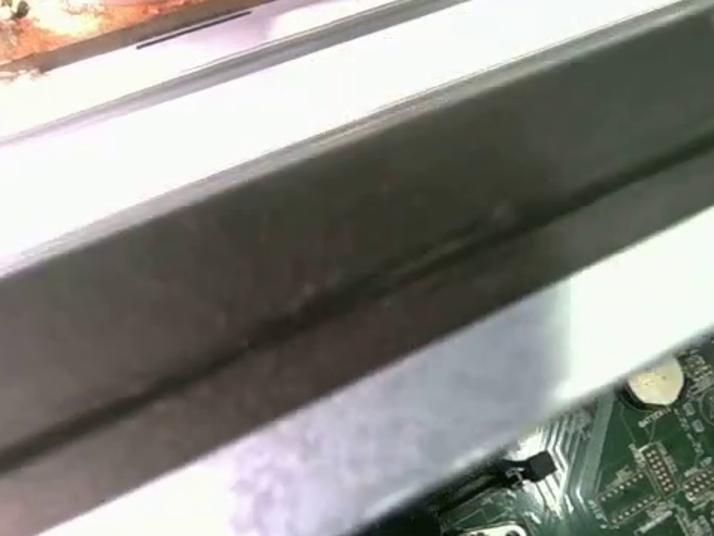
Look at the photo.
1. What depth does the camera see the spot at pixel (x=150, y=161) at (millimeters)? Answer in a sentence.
The distance between the lens and the spot at pixel (x=150, y=161) is 210 millimeters.
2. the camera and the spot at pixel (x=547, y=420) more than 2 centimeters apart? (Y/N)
Y
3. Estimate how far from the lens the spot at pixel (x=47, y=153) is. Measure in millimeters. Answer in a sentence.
The depth of the spot at pixel (x=47, y=153) is 207 millimeters.
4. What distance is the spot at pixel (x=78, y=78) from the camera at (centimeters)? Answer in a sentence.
From the viewpoint of this photo, the spot at pixel (x=78, y=78) is 21 centimeters away.
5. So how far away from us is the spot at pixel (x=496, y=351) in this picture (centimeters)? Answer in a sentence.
In camera coordinates, the spot at pixel (x=496, y=351) has a depth of 3 centimeters.
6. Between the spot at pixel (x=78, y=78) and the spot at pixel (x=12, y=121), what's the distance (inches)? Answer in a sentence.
As the crow flies, the spot at pixel (x=78, y=78) to the spot at pixel (x=12, y=121) is 1 inch.
